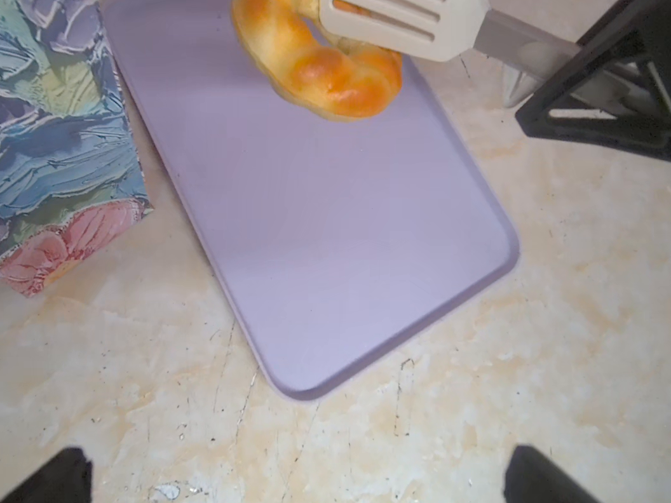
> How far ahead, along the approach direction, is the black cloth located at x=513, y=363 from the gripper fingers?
I don't see a black cloth.
